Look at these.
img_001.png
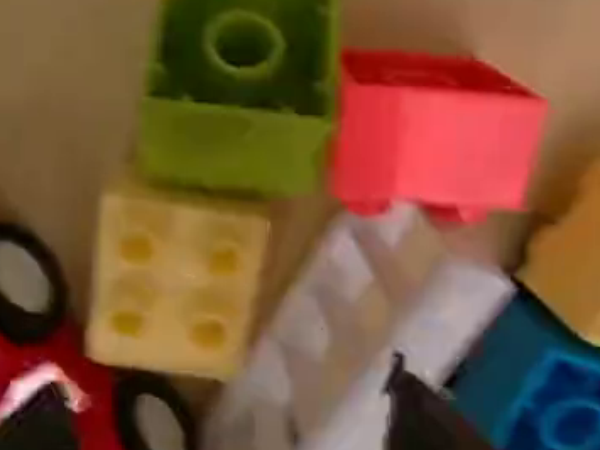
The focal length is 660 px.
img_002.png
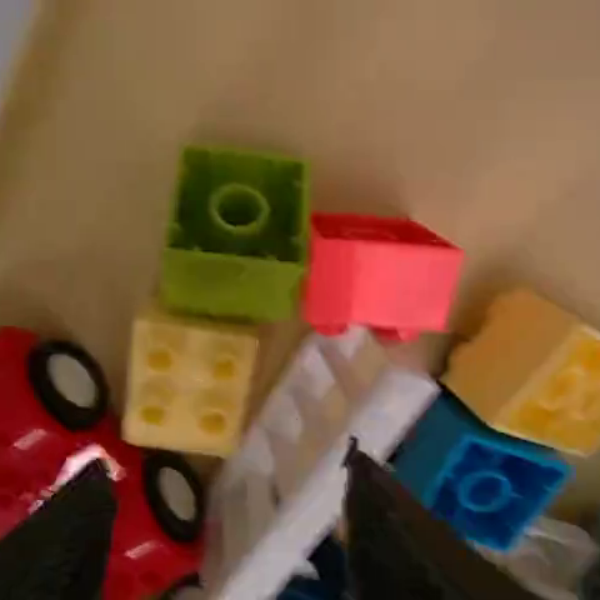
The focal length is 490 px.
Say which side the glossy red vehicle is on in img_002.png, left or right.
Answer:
left
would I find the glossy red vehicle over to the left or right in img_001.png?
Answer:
left
